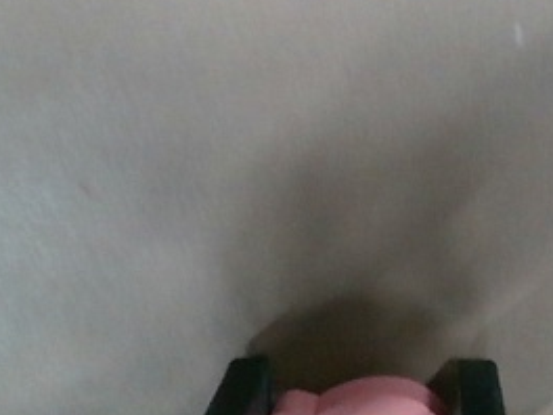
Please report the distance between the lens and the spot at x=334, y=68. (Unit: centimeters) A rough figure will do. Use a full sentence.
The camera's distance to the spot at x=334, y=68 comes out to 15 centimetres.

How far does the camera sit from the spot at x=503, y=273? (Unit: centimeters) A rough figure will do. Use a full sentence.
The image puts the spot at x=503, y=273 at a depth of 15 centimetres.

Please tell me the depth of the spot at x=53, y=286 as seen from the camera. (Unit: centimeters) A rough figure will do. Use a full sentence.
Along the camera's viewing axis, the spot at x=53, y=286 is 17 centimetres out.

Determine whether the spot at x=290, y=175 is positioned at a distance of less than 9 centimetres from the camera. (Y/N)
N

